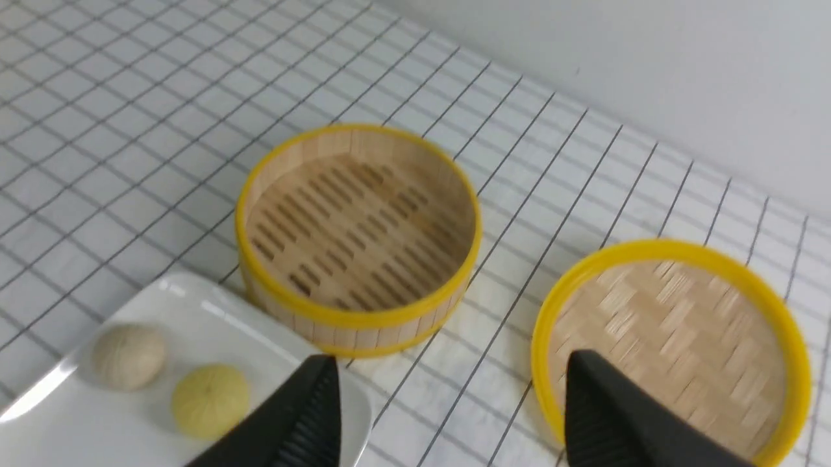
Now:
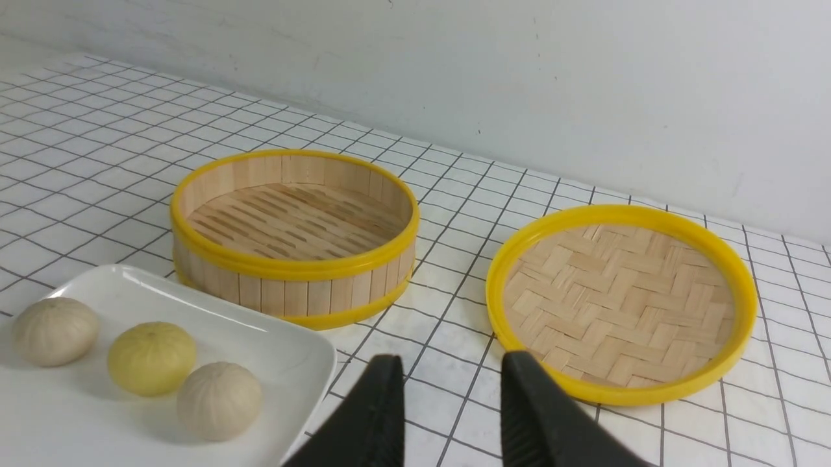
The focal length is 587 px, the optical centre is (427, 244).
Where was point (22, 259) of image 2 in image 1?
[101, 239]
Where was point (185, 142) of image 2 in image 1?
[260, 65]
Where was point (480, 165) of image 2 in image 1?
[569, 117]
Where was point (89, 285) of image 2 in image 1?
[161, 293]
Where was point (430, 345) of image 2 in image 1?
[467, 390]
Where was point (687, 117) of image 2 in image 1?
[823, 115]
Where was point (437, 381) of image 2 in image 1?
[466, 439]
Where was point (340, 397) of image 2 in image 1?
[374, 450]
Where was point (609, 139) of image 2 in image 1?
[724, 116]
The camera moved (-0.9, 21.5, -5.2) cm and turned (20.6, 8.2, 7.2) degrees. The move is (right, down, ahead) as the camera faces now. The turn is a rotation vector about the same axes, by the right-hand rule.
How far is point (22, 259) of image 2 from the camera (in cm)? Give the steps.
In image 1: (101, 239)
Lens distortion: small
Without the rotation = (101, 239) rotated by (-20.6, -8.2, -7.2) degrees = (-37, 527)
Disparity in y = 527 - 259 = 268 px
Pixels from centre = 527 - 244 = 283 px
Depth = (focal length · move down - pixels from centre · move ahead) / disparity = (587 · 21.5 - 283 · (-5.2)) / 268 = (12620.5 - (-1471.6)) / 268 = 14092.1 / 268 = 52.6 cm
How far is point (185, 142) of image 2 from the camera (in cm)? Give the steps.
In image 1: (260, 65)
Lens distortion: small
Without the rotation = (260, 65) rotated by (-20.6, -8.2, -7.2) degrees = (164, 305)
Disparity in y = 305 - 142 = 163 px
Pixels from centre = 305 - 244 = 61 px
Depth = (focal length · move down - pixels from centre · move ahead) / disparity = (587 · 21.5 - 61 · (-5.2)) / 163 = (12620.5 - (-317.2)) / 163 = 12937.7 / 163 = 79.4 cm
